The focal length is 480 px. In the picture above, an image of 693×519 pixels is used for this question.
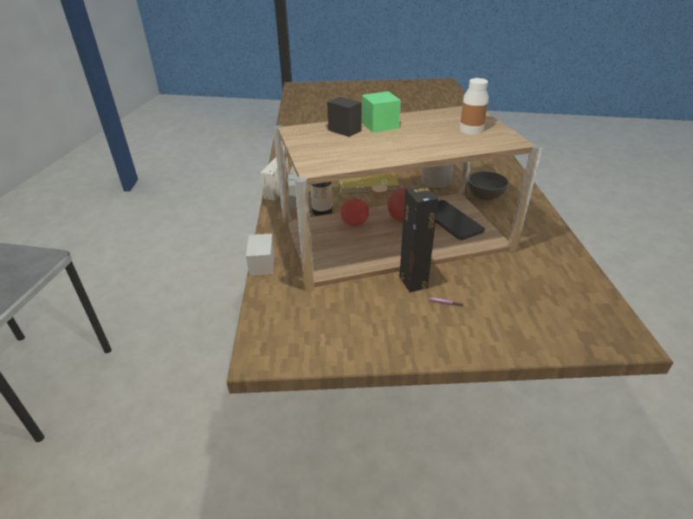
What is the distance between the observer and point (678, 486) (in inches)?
54.28

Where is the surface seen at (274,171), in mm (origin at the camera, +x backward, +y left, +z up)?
(-1087, 165, 201)

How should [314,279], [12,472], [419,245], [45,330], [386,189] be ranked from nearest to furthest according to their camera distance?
[419,245], [314,279], [386,189], [12,472], [45,330]

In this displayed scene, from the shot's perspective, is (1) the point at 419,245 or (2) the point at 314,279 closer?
(1) the point at 419,245

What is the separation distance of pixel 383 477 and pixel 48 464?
3.351 ft

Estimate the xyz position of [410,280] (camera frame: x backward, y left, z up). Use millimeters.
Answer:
(-832, -111, -37)

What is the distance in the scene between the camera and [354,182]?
1155 millimetres

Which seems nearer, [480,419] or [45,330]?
[480,419]

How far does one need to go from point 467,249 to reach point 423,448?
2.701 feet

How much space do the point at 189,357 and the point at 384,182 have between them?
1.092 meters

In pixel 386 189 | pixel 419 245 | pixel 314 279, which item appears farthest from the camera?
pixel 386 189

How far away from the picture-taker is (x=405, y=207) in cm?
78.6

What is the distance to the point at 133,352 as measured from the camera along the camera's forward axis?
181.9 cm

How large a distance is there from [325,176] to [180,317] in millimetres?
1442

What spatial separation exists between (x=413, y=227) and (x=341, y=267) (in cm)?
18.2

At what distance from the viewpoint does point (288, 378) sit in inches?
27.54

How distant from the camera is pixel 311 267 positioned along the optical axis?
0.825 meters

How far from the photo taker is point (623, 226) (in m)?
2.476

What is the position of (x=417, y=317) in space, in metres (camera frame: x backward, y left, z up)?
(-0.797, -0.120, -0.098)

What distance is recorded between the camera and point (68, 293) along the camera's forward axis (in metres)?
2.100

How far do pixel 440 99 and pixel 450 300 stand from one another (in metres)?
1.077

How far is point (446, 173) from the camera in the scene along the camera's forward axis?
1.123 meters

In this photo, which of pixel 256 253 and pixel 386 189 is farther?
pixel 386 189
